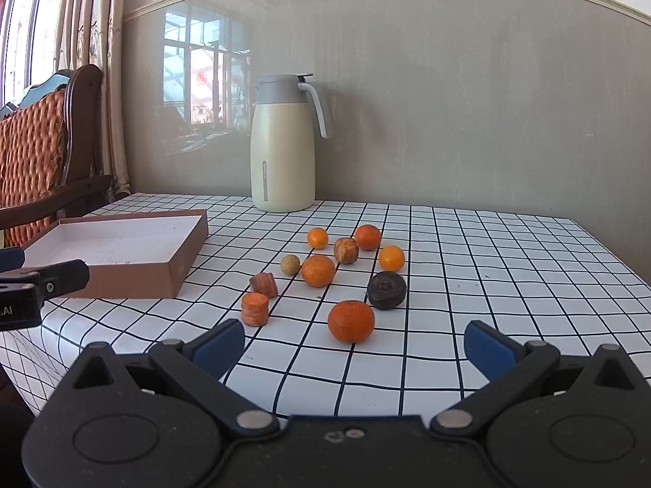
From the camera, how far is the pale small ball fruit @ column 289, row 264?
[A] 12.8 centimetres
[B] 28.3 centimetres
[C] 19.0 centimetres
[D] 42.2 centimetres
[D] 42.2 centimetres
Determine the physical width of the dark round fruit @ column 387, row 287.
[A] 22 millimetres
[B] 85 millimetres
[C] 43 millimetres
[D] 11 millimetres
[C] 43 millimetres
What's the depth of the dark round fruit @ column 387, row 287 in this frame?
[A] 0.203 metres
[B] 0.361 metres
[B] 0.361 metres
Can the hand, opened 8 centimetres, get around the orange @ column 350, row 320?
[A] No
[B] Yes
[B] Yes
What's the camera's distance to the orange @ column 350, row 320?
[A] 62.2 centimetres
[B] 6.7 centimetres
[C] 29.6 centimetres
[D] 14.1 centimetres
[C] 29.6 centimetres
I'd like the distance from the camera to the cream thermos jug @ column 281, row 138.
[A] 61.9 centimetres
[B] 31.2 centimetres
[A] 61.9 centimetres
